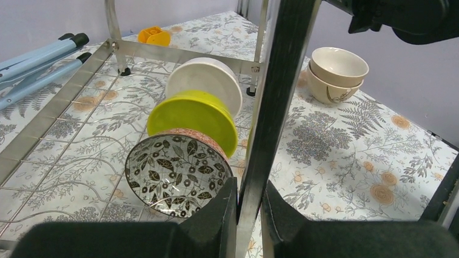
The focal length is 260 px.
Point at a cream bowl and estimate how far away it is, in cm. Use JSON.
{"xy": [330, 94], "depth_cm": 50.8}
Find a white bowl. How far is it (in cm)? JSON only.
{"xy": [205, 75], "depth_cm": 36.5}
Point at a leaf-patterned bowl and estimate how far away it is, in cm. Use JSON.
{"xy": [177, 171], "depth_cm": 31.0}
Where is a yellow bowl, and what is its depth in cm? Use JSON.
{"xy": [194, 110], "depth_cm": 31.2}
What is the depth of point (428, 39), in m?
0.23
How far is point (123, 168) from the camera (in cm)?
38.2
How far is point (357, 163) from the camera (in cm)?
46.1
